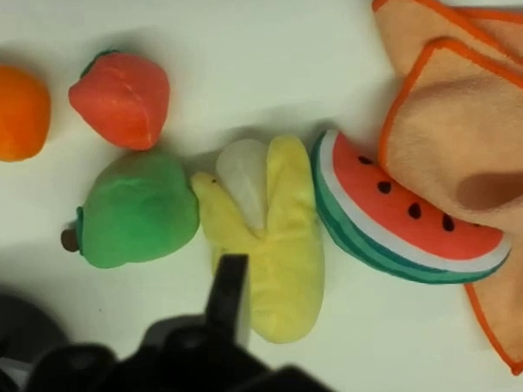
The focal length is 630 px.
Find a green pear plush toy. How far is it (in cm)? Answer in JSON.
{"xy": [136, 225], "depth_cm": 34.5}
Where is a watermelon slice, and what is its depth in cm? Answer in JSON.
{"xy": [391, 229], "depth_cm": 35.6}
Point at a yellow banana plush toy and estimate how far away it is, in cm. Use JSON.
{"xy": [258, 215], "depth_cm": 35.6}
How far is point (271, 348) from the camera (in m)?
0.44
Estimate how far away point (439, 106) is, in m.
0.35
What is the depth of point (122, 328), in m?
0.43
